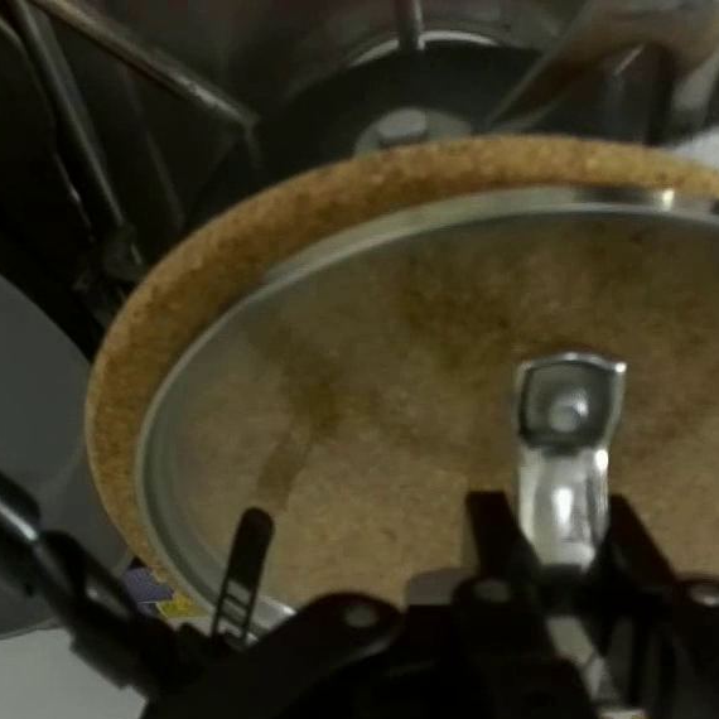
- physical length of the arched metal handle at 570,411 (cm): 4
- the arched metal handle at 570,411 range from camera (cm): 15
